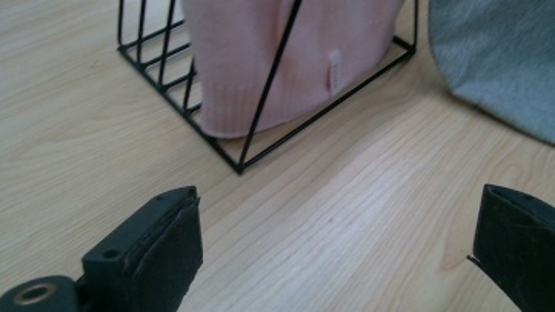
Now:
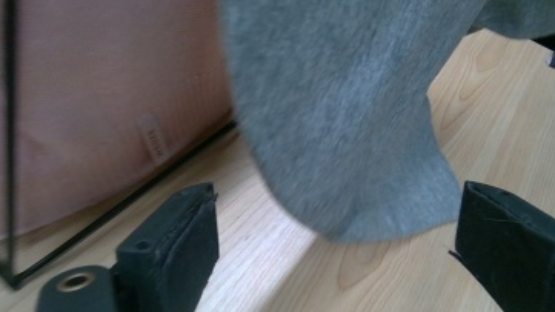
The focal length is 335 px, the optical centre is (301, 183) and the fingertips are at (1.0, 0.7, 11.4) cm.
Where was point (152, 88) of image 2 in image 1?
[348, 25]
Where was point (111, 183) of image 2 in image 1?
[300, 106]
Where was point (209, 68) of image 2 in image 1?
[381, 15]
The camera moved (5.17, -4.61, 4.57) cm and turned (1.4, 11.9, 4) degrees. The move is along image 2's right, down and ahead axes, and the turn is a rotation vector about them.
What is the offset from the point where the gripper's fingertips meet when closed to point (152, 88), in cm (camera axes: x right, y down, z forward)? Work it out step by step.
Match in image 1: (348, 25)
Lens distortion: small
Corrected for the turn = (348, 25) rotated by (-1.4, -11.9, -4) degrees = (267, 35)
Parallax in x = 267 − 152 = 115 px
Pixels from centre = 267 − 301 = -34 px
Depth = (focal length × move right − pixels from centre × move ahead) ÷ parallax = (335 × 5.17 − (-34) × 4.57) ÷ 115 = (1731.95 − (-155.38)) ÷ 115 = 1887.33 ÷ 115 = 16.4 cm
Right of the camera = (x − centre x) × depth ÷ focal length = (152 − 301) × 16.4 ÷ 335 = -7.3 cm
Down from the camera = (y − centre y) × depth ÷ focal length = (88 − 183) × 16.4 ÷ 335 = -4.7 cm
Offset = (right, down, depth) − fingertips = (-7.3, -4.7, 16.4) − (1.0, 0.7, 11.4) = (-8.3, -5.4, 5.0) cm
Is that point where the fingertips would close? no
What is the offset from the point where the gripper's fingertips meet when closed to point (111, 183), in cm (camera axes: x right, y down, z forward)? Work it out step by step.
Match in image 1: (300, 106)
Lens distortion: small
Corrected for the turn = (300, 106) rotated by (-1.4, -11.9, -4) degrees = (224, 116)
Parallax in x = 224 − 111 = 113 px
Pixels from centre = 224 − 301 = -77 px
Depth = (focal length × move right − pixels from centre × move ahead) ÷ parallax = (335 × 5.17 − (-77) × 4.57) ÷ 113 = (1731.95 − (-351.89)) ÷ 113 = 2083.84 ÷ 113 = 18.4 cm
Right of the camera ≈ -10.6 cm
Down from the camera ≈ 0.0 cm
Offset = (right, down, depth) − fingertips = (-10.6, 0.0, 18.4) − (1.0, 0.7, 11.4) = (-11.6, -0.7, 7.0) cm
Is that point where the fingertips would close? no
